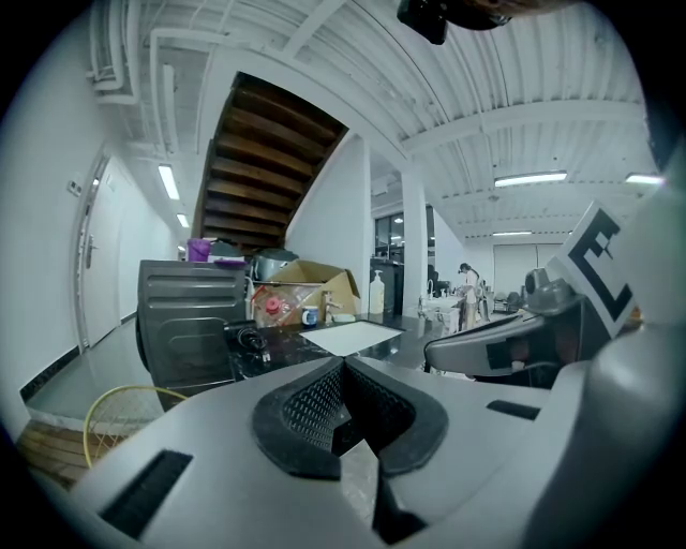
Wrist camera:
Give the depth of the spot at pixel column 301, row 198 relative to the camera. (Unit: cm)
206.8 centimeters
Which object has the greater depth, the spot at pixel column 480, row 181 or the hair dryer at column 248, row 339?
the spot at pixel column 480, row 181
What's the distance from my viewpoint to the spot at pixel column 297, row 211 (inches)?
87.5 inches
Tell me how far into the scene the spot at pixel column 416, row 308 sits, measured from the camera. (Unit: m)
1.647 meters
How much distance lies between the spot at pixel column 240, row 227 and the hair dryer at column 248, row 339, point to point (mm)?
2229 millimeters
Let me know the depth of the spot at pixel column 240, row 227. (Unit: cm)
208.9 centimeters
